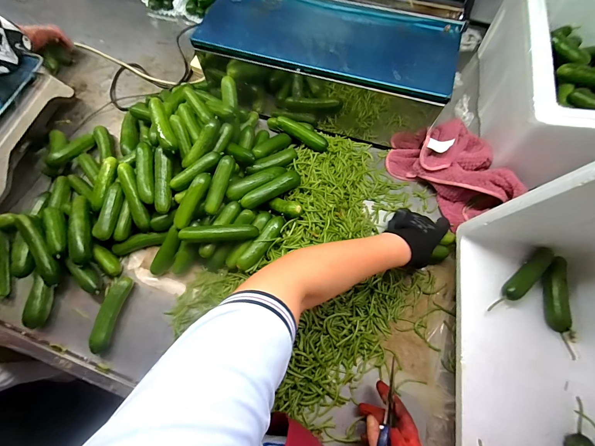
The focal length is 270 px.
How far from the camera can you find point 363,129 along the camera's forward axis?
0.632 meters

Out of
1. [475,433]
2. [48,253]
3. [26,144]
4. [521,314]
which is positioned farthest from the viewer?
[26,144]

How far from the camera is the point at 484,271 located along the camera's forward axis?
47.0 centimetres

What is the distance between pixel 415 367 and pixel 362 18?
2.144 feet

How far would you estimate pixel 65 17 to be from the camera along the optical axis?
0.826 m

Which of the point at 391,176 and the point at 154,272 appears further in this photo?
the point at 391,176

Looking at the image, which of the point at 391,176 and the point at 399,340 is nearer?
the point at 399,340

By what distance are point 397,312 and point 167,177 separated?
19.00 inches

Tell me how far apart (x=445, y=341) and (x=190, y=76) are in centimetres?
82.5

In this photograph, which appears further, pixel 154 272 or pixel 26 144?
pixel 26 144

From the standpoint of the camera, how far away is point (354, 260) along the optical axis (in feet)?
1.161

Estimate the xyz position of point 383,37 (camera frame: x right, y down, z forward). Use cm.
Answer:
(16.4, -35.4, 52.1)

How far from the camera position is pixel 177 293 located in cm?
50.6

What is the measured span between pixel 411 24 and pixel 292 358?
0.652 m

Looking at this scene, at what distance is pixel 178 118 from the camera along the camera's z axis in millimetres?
521

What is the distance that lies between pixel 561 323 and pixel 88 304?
782 millimetres

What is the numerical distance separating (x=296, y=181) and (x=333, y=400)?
383 millimetres

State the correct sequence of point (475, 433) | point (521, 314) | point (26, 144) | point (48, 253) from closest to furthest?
point (475, 433) → point (521, 314) → point (48, 253) → point (26, 144)

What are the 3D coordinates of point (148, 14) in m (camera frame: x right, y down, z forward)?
(-0.426, -0.598, 0.782)

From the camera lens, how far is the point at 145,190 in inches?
19.71

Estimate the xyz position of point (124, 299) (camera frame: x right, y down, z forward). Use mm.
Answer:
(-312, 139, 495)

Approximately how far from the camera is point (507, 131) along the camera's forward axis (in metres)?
0.501

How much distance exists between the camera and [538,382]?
41.1 centimetres
